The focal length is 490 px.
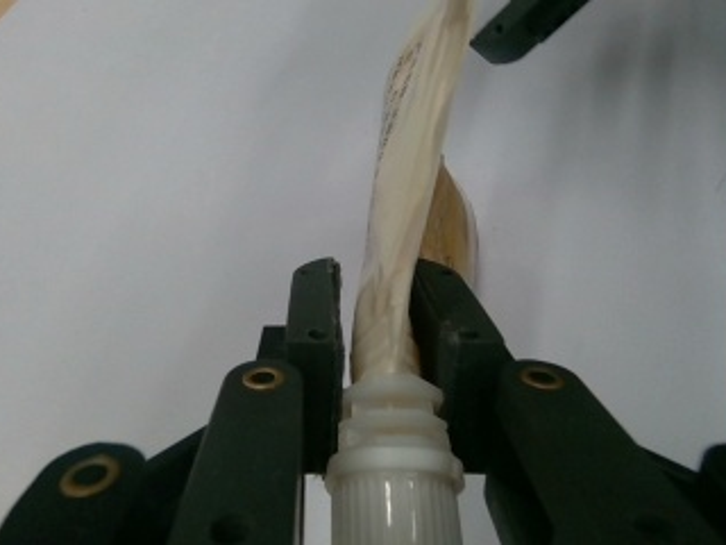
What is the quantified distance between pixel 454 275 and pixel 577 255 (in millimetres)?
132

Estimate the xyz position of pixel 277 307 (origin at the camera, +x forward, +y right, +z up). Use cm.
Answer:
(22.1, -3.9, -1.6)

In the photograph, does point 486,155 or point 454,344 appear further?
point 486,155

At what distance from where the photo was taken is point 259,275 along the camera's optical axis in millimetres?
230

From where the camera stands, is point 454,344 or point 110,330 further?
point 110,330

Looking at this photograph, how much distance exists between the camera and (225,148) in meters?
0.269

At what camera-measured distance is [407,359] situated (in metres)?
0.093

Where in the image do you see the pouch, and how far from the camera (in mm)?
(400, 253), 108 mm

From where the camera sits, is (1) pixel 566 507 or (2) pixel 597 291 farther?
(2) pixel 597 291

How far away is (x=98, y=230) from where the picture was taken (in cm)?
25.0

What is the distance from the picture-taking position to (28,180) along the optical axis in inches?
10.70

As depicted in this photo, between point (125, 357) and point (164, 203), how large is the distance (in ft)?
0.281

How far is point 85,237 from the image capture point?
9.80 inches

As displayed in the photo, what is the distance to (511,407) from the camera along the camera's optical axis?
70mm

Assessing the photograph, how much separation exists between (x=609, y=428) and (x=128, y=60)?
1.151 ft

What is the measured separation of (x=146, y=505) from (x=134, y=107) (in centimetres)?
29.1

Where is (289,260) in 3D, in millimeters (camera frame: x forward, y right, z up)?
(232, -35, 6)

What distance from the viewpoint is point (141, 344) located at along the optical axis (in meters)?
0.218
